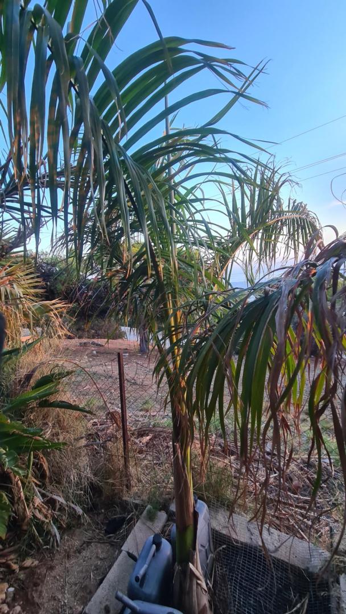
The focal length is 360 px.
[INFO] the rusty metal fence post depth estimate (meters): 2.48
[INFO] measured distance the rusty metal fence post near column 123, row 420 to the gray plastic container near column 201, row 538 (meters): 0.94
[INFO] the concrete slab near column 270, row 540 depth (from camera) (meters): 1.91
